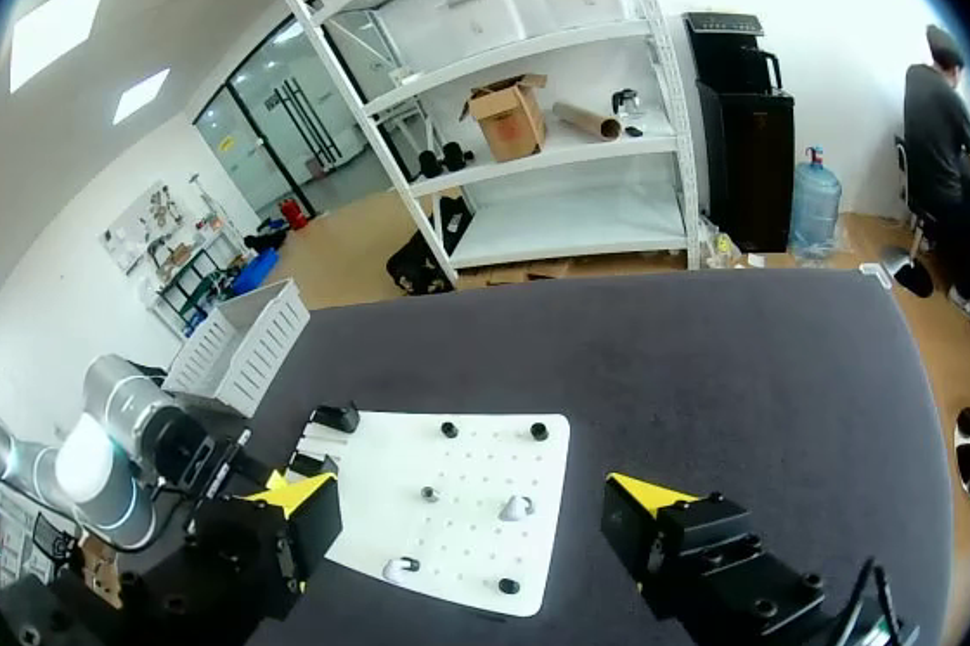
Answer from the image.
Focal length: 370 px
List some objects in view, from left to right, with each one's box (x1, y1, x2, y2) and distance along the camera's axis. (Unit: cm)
white plastic basket: [163, 279, 310, 417], 43.7 cm
white pegboard: [298, 412, 570, 617], 27.0 cm
black backpack: [386, 197, 473, 294], 177.4 cm
white metal shelf: [411, 114, 677, 197], 114.3 cm
white metal shelf: [450, 185, 686, 268], 144.5 cm
cardboard box: [459, 74, 547, 163], 106.3 cm
cardboard box: [487, 262, 528, 286], 165.4 cm
cardboard box: [527, 258, 572, 281], 159.4 cm
brown cardboard tube: [553, 102, 620, 140], 107.5 cm

